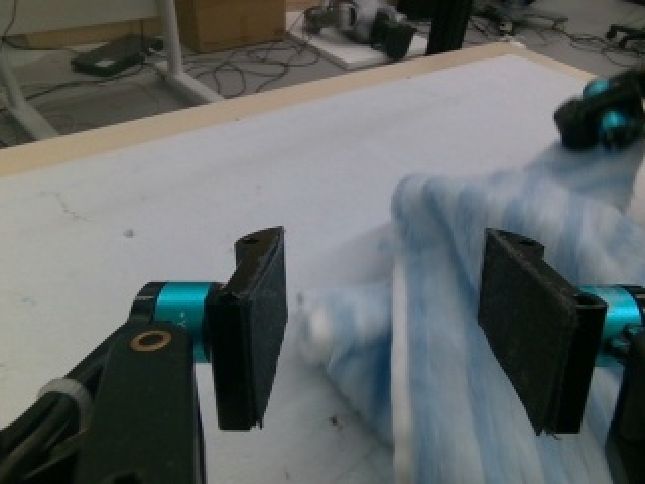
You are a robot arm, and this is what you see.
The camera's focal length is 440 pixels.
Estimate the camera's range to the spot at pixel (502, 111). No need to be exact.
16 inches from the camera.
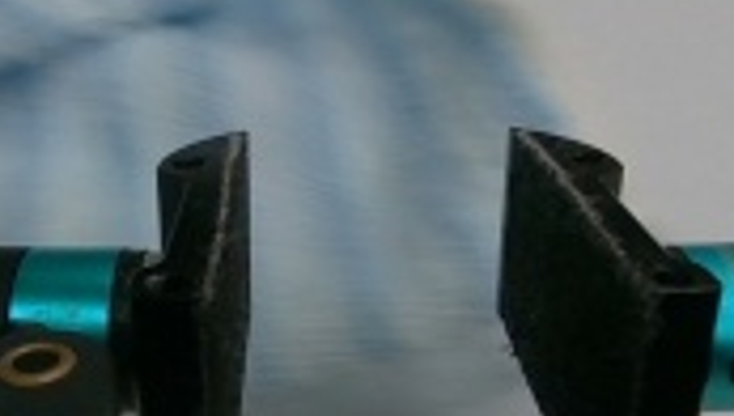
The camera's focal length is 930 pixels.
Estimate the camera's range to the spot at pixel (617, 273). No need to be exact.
3 inches from the camera.
